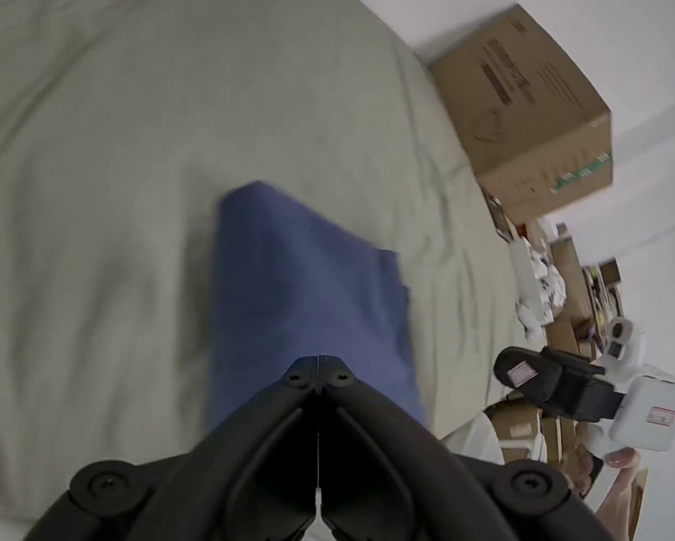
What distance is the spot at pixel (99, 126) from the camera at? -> 0.157 meters
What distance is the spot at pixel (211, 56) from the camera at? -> 0.248 meters
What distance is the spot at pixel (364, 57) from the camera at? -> 0.546 meters
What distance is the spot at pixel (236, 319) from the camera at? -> 0.198 meters
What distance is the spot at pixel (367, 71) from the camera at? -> 0.526 meters
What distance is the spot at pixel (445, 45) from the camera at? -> 0.981 meters
